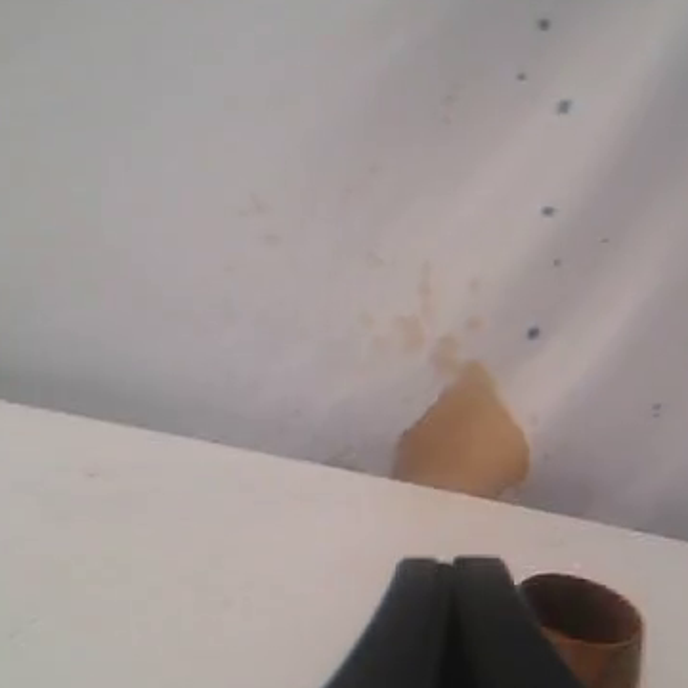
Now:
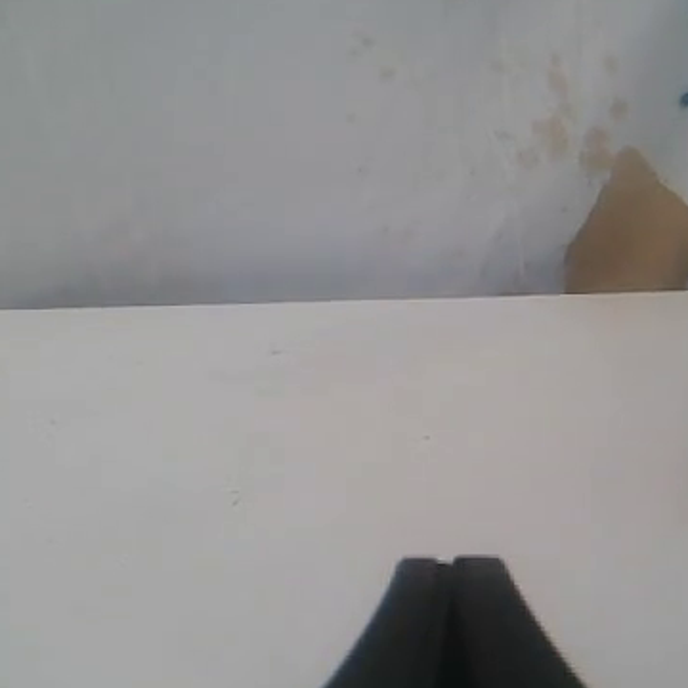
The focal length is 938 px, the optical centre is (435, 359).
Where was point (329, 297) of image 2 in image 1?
[158, 427]
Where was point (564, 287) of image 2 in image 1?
[391, 471]
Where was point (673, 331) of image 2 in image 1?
[481, 542]
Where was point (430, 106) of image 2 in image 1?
[305, 276]
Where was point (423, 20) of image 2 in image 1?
[318, 200]
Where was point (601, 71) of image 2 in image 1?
[466, 289]
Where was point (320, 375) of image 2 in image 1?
[130, 513]
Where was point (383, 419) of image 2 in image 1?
[185, 577]
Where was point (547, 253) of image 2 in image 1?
[381, 436]
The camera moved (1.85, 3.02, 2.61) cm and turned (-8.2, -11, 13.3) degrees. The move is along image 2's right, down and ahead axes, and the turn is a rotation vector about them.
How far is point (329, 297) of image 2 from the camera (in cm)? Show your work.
Same point in image 1: (158, 427)
Lens distortion: small
Corrected for the turn = (158, 427) rotated by (8.2, 11, -13.3) degrees = (352, 332)
Shift in y = 332 − 297 = 35 px
Pixels from centre = 332 − 359 = -27 px
Depth = (focal length × move down − pixels from centre × move ahead) ÷ shift = (938 × 3.02 − (-27) × 2.61) ÷ 35 = (2832.76 − (-70.47)) ÷ 35 = 2903.23 ÷ 35 = 82.9 cm
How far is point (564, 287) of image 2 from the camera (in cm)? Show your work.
Same point in image 1: (391, 471)
Lens distortion: small
Corrected for the turn = (391, 471) rotated by (8.2, 11, -13.3) degrees = (582, 324)
Shift in y = 324 − 287 = 37 px
Pixels from centre = 324 − 359 = -35 px
Depth = (focal length × move down − pixels from centre × move ahead) ÷ shift = (938 × 3.02 − (-35) × 2.61) ÷ 37 = (2832.76 − (-91.35)) ÷ 37 = 2924.11 ÷ 37 = 79.0 cm
